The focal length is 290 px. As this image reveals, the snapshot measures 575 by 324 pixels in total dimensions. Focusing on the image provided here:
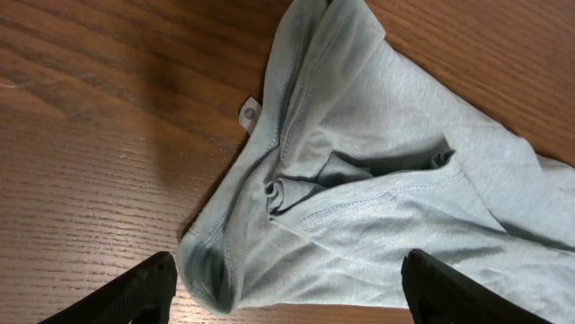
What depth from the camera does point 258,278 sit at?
0.612 feet

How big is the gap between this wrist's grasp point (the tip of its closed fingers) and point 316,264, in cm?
10.5

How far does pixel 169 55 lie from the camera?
0.152 meters

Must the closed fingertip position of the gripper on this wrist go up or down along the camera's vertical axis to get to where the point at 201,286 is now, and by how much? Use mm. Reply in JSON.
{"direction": "down", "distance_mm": 41}

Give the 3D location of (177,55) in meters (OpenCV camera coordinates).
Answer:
(-0.059, -0.056, 0.153)

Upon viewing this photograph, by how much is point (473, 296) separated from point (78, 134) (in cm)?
17.2

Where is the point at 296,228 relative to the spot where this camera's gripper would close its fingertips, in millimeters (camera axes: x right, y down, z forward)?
(5, 7, 85)

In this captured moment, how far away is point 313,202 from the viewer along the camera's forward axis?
17.5cm

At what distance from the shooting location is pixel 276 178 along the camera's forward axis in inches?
6.68

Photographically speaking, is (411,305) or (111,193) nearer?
(411,305)

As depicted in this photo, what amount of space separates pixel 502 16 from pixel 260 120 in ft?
0.674

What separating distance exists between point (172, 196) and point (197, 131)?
0.039 meters

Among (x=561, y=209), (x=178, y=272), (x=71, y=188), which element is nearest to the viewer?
(x=71, y=188)

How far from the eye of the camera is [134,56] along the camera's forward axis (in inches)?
5.77

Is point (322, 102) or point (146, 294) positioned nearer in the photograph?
point (146, 294)

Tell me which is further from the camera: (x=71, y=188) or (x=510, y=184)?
(x=510, y=184)

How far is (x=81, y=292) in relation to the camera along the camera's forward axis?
0.155 metres

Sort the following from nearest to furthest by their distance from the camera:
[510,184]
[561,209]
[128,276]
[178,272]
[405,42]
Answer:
[128,276] < [178,272] < [405,42] < [510,184] < [561,209]

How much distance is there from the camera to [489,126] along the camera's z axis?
0.711 feet

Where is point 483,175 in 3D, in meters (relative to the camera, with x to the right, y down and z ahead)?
(0.150, 0.011, 0.224)

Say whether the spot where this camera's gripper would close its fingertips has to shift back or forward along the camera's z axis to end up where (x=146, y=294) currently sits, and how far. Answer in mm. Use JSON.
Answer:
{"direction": "back", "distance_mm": 17}

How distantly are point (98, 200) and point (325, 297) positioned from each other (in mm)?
154

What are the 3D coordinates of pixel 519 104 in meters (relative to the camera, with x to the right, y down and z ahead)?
(0.191, -0.048, 0.240)

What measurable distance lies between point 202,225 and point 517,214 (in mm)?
258

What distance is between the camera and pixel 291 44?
170mm

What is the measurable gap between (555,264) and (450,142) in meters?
0.179

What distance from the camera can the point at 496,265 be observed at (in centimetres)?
24.0
